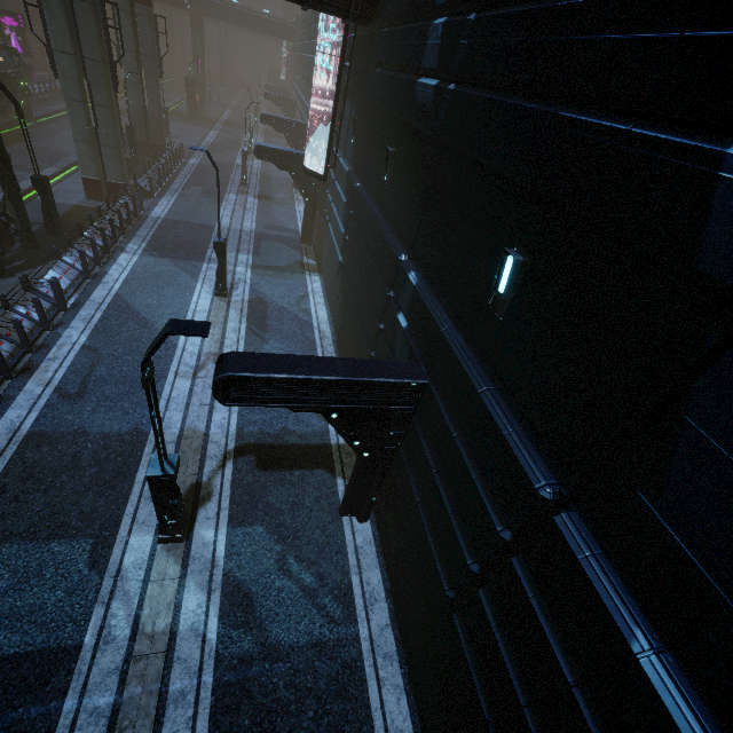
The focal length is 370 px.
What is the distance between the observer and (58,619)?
673cm

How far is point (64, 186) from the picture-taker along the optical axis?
21438 mm

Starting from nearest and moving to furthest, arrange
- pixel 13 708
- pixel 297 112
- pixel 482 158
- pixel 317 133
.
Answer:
pixel 482 158 < pixel 13 708 < pixel 317 133 < pixel 297 112

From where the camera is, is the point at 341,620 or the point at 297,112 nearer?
the point at 341,620

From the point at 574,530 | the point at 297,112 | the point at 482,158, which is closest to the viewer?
the point at 574,530

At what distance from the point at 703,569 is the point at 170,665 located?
26.8ft

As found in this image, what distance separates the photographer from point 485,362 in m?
5.61

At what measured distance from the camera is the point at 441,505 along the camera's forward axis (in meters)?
5.95

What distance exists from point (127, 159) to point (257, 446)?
83.3 ft

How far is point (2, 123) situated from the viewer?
88.0ft

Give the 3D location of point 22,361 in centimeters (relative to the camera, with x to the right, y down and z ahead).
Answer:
(-1032, -15, 1099)

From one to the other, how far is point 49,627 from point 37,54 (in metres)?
85.6

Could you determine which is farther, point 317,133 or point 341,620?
point 317,133

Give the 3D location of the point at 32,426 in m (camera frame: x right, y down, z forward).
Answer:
(-8.66, 1.56, 9.51)

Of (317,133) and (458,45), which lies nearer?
(458,45)

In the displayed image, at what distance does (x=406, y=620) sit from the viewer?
24.7 feet

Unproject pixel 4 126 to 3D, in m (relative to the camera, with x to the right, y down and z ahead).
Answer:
(-27.23, -18.02, 27.53)

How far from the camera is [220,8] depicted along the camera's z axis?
48281 millimetres

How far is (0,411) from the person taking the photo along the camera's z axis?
9.62 meters

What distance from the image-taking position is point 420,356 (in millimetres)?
7102

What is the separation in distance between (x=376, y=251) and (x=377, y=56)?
609 cm

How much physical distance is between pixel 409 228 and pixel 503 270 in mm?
4106

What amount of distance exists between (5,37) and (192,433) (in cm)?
5086
